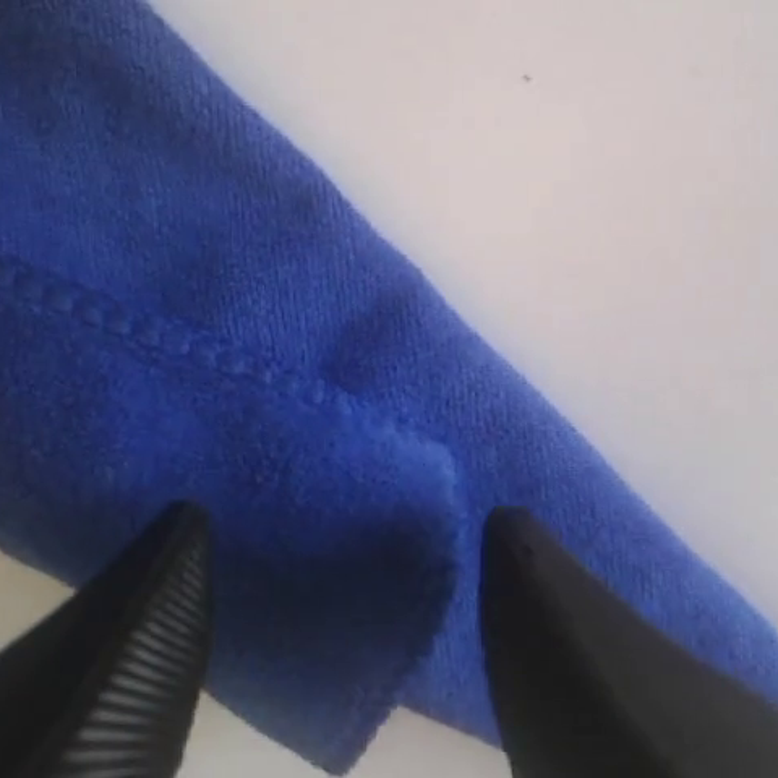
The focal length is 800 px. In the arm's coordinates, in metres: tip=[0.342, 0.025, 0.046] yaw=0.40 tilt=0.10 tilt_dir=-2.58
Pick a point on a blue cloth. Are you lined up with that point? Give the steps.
Blue cloth: at (109, 307)
Where the gripper would land: (358, 539)
Offset right in the image ~ -0.042 m
Offset up in the image ~ 0.034 m
Image right, in the arm's axes = (cos(yaw), sin(yaw)) = (cos(0.40), sin(0.40)) = (0.921, 0.389)
Image up, in the arm's axes = (-sin(yaw), cos(yaw)) = (-0.389, 0.921)
Move = offset right * image right + offset up * image up = -0.042 * (0.921, 0.389) + 0.034 * (-0.389, 0.921) = (-0.052, 0.015) m
New position = tip + move = (0.342, 0.025) + (-0.052, 0.015) = (0.290, 0.040) m
Length of the move = sqrt((-0.052)**2 + 0.015**2) = 0.054 m
Lined up (within 0.02 m)? 0.054 >= 0.02, so no
